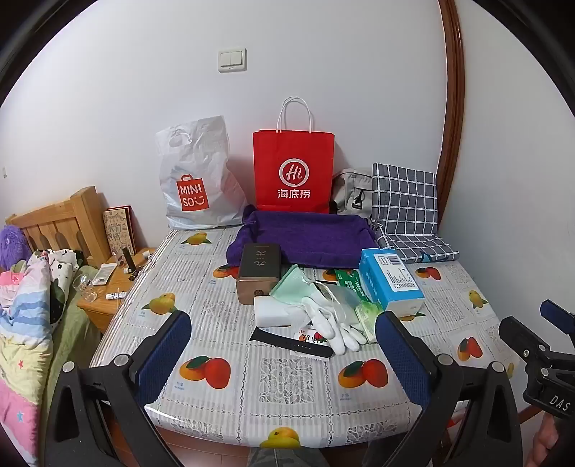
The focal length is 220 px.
- the surface at [395, 351] range from camera: 83 mm
- the green face mask at [293, 284] range from camera: 372 mm
- the surface at [384, 252] range from camera: 464 mm
- the purple cloth tray at [306, 234] range from camera: 623 mm
- the surface at [301, 118] range from camera: 620 mm
